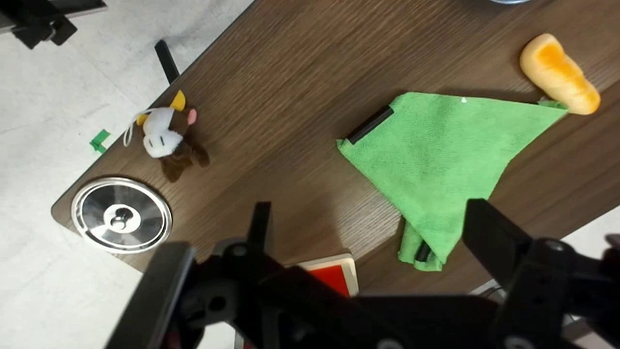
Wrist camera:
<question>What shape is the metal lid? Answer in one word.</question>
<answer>Round</answer>
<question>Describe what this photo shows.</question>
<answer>A wooden table is seen from above with a green cloth, a bread-like item, a small plush toy and a metal lid on it. Black gripper parts show along the bottom of the photo, and a pale floor is visible beyond the table's edge.</answer>
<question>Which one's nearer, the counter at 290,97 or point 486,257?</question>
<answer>point 486,257</answer>
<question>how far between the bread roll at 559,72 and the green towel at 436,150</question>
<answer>118 millimeters</answer>
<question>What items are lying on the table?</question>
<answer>Green cloth, bread-like item, plush toy, metal lid, red item with a pale rim</answer>
